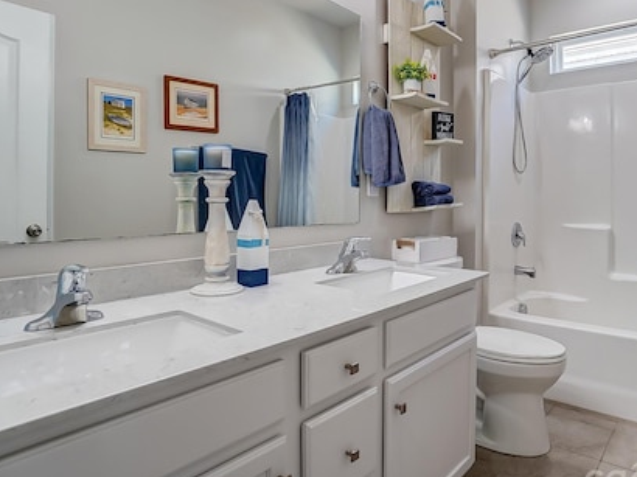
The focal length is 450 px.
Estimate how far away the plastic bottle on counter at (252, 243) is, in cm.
134.9
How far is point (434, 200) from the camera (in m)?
2.205
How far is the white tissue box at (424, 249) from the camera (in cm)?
206.8
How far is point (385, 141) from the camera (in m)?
1.987
